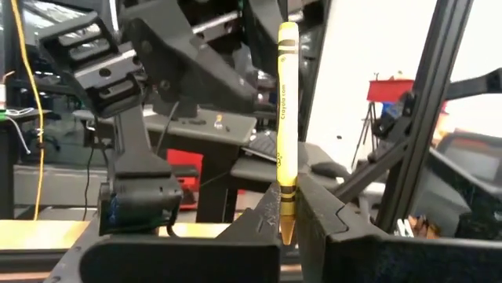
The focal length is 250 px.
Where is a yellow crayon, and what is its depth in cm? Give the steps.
Location: (288, 28)
Edge pixels: (286, 244), (288, 22)
Apparent size = sqrt((288 - 286)^2 + (244 - 22)^2) = 222 px
Physical size: about 8.1 cm
Distance = focal length * physical size / apparent size = 250 * 8.1 / 222 = 9.1 cm
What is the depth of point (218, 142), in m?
0.66
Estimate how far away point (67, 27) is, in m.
0.12
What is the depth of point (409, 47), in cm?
261.5
